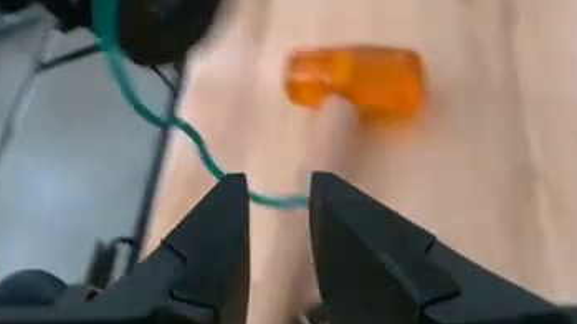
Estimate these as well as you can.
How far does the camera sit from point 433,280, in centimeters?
6.7 centimeters
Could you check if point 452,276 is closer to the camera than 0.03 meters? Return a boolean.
False
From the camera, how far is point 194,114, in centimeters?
52.3 centimeters
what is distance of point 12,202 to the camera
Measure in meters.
2.012 meters
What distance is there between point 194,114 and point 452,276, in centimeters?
47.2 centimeters
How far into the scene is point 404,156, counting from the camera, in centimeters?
38.8 centimeters
